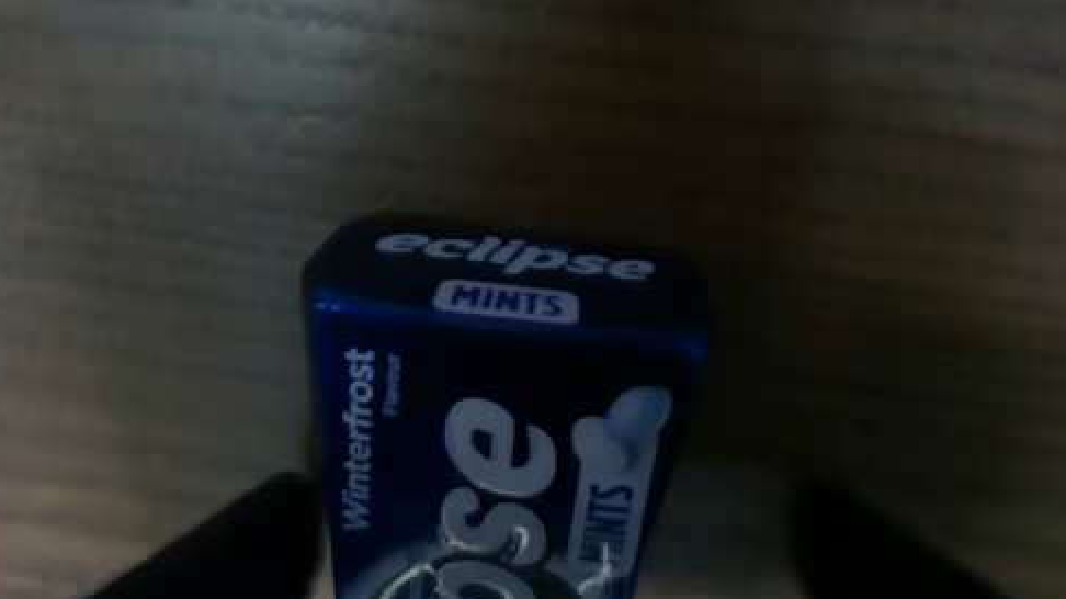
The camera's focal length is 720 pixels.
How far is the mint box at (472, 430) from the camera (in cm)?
7.0
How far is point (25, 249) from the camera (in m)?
0.088
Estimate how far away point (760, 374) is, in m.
0.088
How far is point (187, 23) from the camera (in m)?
0.078
